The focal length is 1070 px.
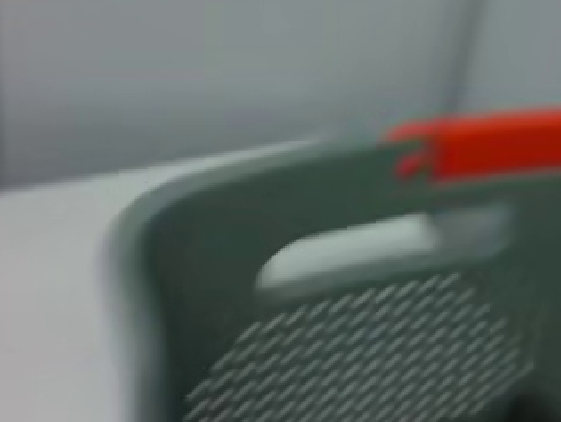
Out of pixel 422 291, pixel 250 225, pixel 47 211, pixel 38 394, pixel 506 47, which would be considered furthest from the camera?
pixel 506 47

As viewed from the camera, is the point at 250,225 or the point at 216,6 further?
the point at 216,6

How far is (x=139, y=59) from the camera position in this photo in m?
0.733

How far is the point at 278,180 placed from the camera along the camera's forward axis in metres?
0.397

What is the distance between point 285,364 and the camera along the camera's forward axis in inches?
18.11

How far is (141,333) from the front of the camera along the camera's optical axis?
1.055 feet

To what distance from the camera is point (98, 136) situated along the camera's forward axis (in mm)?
760

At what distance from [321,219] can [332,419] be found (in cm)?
11.8

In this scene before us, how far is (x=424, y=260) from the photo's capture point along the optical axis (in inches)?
18.12

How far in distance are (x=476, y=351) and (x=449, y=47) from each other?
1.188 ft

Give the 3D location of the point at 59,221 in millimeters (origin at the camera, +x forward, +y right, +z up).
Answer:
(658, -130, -6)

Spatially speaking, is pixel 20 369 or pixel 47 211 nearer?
pixel 20 369

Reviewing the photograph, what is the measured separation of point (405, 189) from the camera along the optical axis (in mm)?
430

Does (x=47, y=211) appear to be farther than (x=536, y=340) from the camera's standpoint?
Yes

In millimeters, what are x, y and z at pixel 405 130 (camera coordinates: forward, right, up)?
(419, 49, 31)

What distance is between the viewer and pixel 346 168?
41.1cm

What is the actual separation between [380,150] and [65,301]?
25.6 cm

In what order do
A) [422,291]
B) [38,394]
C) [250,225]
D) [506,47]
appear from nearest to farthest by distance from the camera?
[250,225], [422,291], [38,394], [506,47]

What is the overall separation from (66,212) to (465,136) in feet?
1.030

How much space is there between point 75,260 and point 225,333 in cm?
22.3

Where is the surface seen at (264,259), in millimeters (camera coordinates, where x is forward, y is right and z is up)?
(417, -6, -18)

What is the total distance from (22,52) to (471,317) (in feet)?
1.187

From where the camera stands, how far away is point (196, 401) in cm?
44.4
